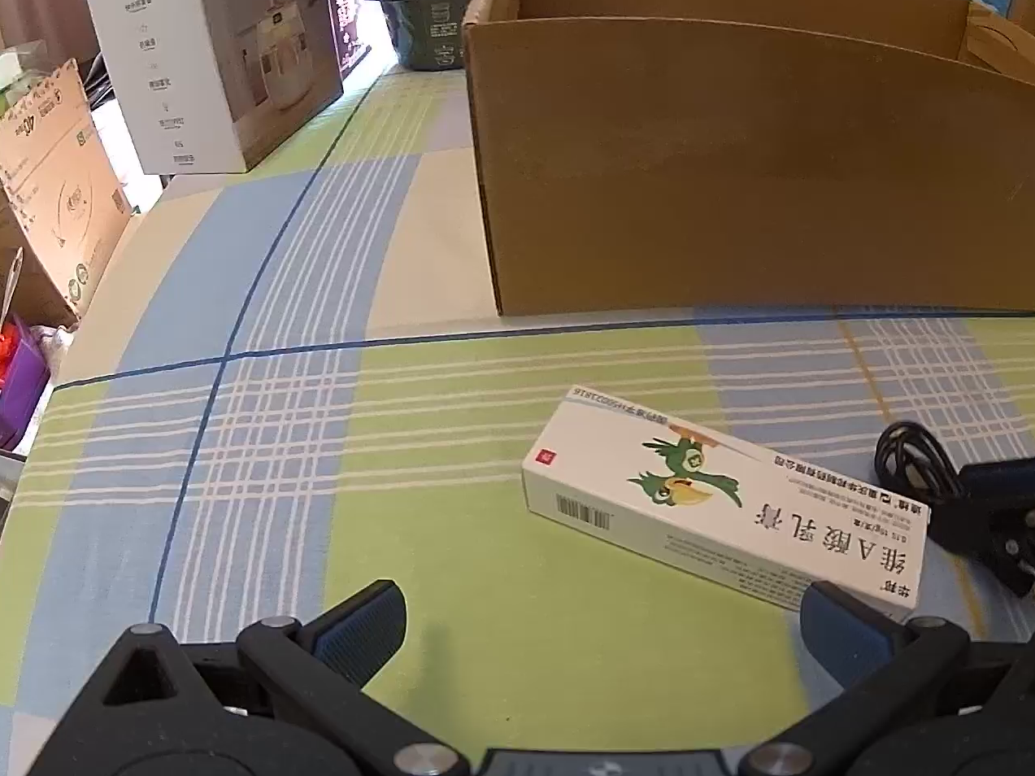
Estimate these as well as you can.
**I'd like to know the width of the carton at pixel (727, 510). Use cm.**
4.4 centimeters

